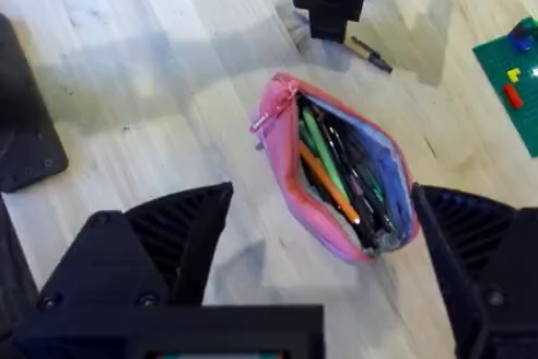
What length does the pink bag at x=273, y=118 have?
213 mm
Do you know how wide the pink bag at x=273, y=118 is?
118 mm
